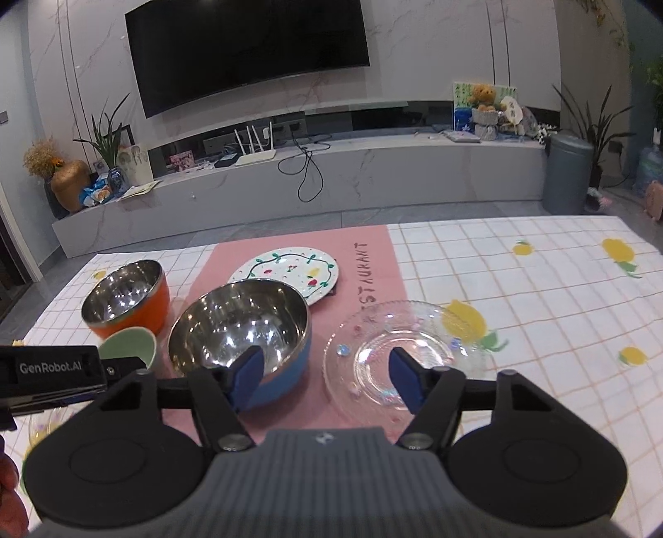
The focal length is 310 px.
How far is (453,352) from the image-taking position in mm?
273

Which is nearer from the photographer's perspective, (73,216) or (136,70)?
(136,70)

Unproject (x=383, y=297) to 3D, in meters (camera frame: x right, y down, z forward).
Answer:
(0.065, 0.021, 0.353)

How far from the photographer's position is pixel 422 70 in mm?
1244

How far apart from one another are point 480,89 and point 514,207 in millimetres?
638

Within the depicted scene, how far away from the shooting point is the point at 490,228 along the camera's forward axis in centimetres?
44.6

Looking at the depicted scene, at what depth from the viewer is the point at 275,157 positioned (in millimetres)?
1369

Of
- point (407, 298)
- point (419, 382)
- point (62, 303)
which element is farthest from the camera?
point (62, 303)

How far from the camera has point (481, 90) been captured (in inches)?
48.00

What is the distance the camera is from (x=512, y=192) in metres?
1.343

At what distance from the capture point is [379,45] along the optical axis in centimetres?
118.0

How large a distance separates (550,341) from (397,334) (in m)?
0.168

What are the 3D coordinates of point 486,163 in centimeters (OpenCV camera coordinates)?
(76.7, -55.5, 127.5)

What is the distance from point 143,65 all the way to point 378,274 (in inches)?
66.44

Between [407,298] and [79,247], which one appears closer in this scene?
[407,298]

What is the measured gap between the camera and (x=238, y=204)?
145.8cm

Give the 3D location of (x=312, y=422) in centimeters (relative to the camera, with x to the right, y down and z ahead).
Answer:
(-1.2, 12.0, 23.9)

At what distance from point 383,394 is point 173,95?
1.678 m

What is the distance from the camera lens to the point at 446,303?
329 millimetres

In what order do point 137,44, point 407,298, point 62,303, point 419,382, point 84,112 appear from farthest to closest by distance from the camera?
point 84,112 > point 137,44 > point 62,303 > point 407,298 > point 419,382

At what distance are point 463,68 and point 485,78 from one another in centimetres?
13.4

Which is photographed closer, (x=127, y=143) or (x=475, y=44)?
(x=475, y=44)

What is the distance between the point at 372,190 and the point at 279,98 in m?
0.678
